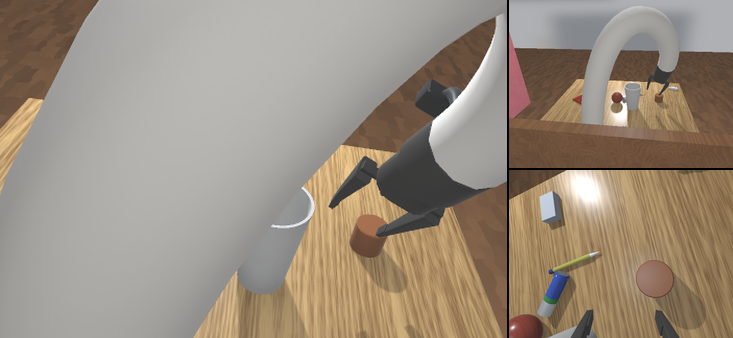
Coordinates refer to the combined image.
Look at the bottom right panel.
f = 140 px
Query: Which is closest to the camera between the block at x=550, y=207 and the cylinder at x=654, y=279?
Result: the cylinder
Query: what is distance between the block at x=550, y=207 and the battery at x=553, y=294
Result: 14.2 centimetres
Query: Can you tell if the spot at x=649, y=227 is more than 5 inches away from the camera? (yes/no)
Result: yes
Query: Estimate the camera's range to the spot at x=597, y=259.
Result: 21.8 centimetres
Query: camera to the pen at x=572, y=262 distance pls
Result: 22.2 centimetres
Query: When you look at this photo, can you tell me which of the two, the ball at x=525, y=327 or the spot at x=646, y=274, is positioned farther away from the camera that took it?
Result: the ball at x=525, y=327
